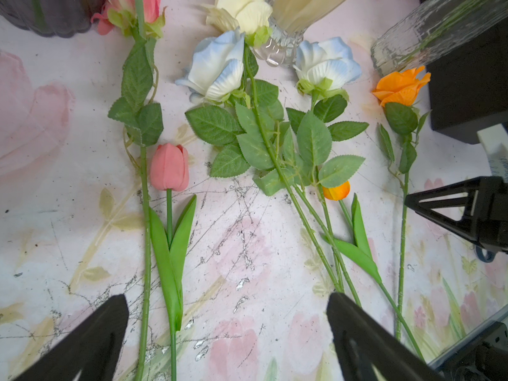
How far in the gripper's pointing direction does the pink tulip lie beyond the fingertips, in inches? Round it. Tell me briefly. Around 5in forward.
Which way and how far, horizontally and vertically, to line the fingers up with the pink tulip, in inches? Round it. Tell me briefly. 2in left and 1in up, roughly.
